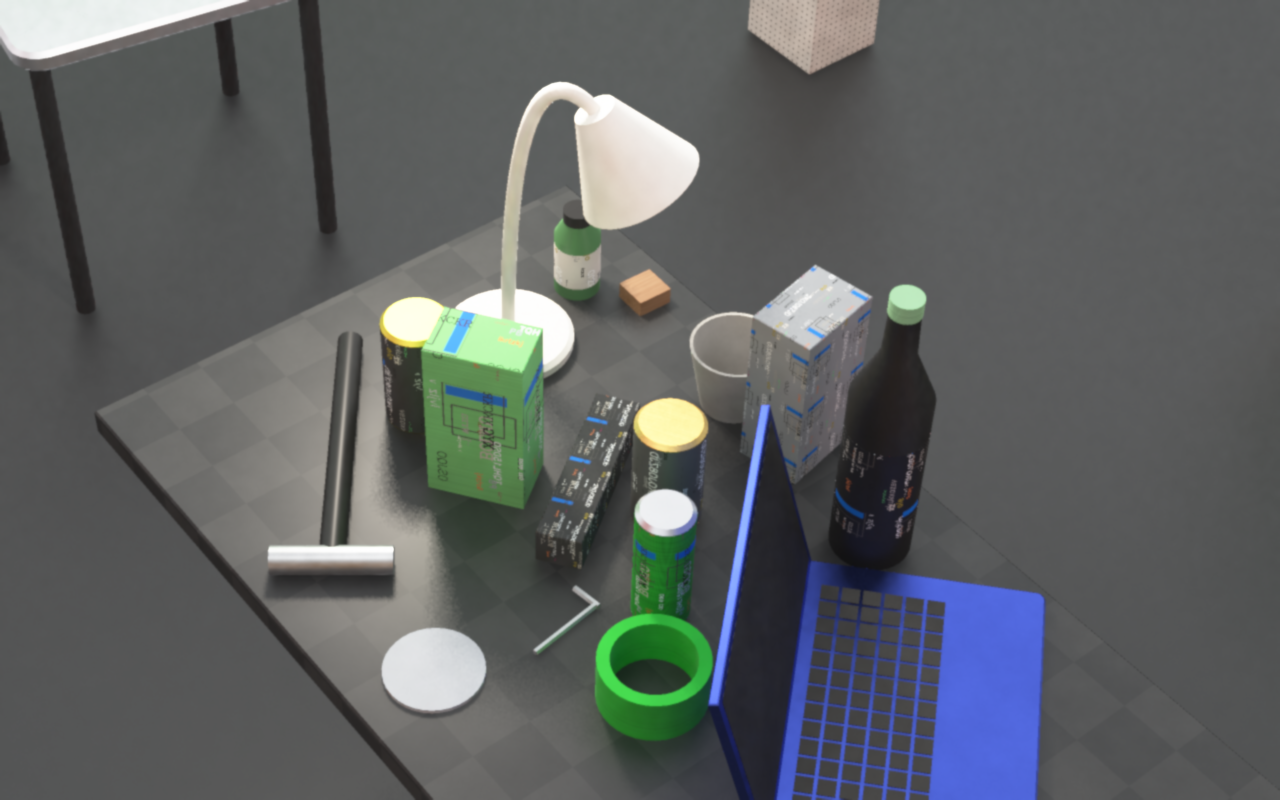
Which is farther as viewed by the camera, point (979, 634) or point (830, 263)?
point (830, 263)

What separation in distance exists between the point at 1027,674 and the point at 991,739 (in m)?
0.080

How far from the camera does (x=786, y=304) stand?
200.3cm

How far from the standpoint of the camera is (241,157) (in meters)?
3.465

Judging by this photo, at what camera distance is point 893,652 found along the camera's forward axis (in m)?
1.934

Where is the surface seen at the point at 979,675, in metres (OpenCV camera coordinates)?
(0.293, 0.238, 1.920)

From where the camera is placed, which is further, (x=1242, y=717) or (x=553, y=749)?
(x=1242, y=717)

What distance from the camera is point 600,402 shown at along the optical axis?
6.900ft

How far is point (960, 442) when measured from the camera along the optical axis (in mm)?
3078

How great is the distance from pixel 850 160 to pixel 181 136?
3.456ft

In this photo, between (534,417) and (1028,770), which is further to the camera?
(534,417)

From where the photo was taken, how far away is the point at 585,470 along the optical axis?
80.34 inches

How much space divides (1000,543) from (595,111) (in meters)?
1.184

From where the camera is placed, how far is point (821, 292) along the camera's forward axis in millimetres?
2016

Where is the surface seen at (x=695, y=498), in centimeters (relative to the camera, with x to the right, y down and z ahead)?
(5.0, 8.9, 201.0)

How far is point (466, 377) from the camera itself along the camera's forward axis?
195.3cm

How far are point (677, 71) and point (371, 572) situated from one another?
6.034ft
